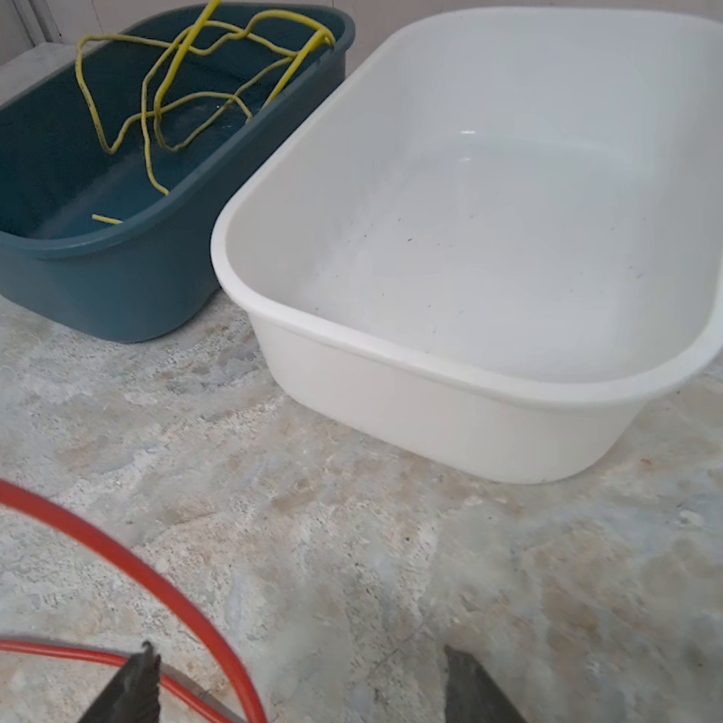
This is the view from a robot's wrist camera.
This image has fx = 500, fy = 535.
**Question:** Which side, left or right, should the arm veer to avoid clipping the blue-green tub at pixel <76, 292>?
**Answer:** right

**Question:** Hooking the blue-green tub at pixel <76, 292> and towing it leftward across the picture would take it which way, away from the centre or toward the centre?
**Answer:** away from the centre

